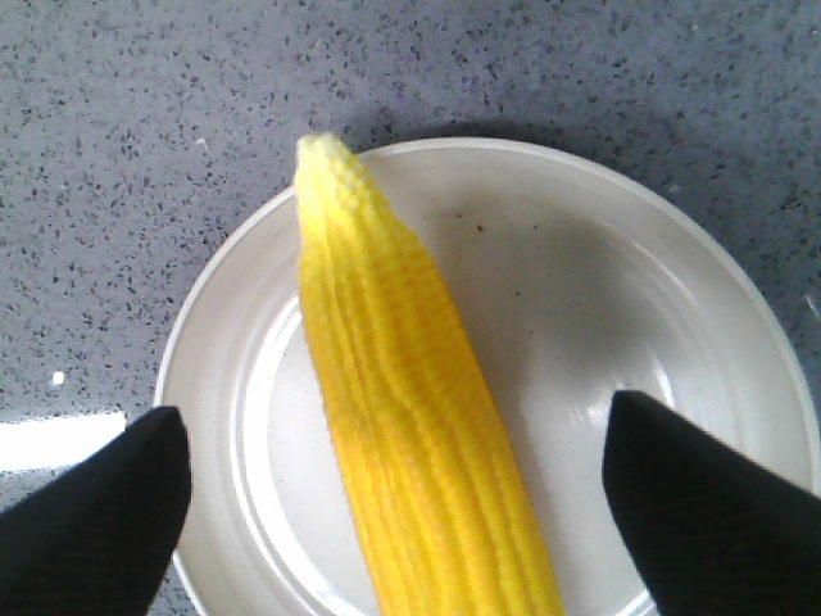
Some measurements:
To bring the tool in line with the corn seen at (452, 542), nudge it right.
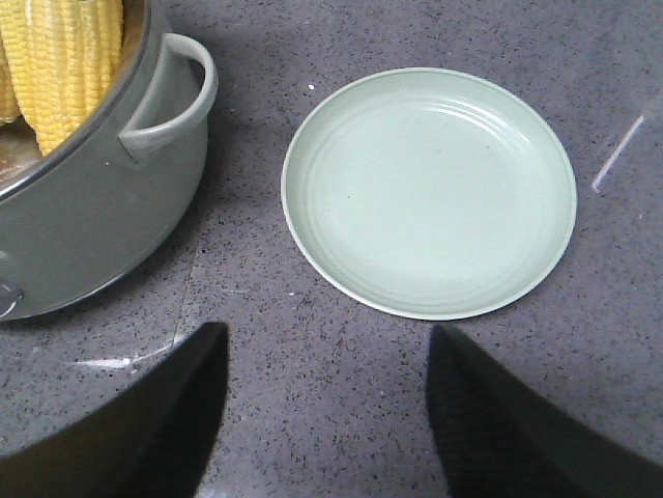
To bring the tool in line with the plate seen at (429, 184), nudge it right.
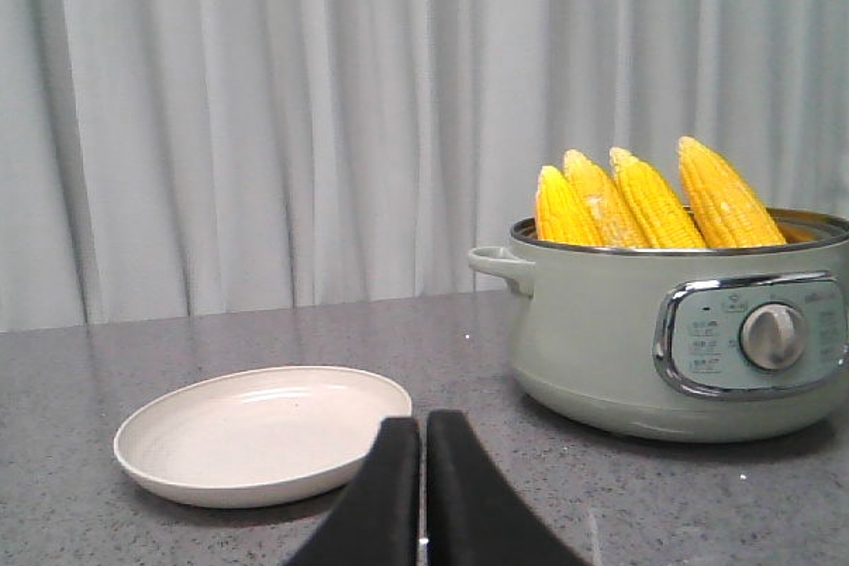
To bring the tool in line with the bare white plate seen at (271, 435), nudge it left.
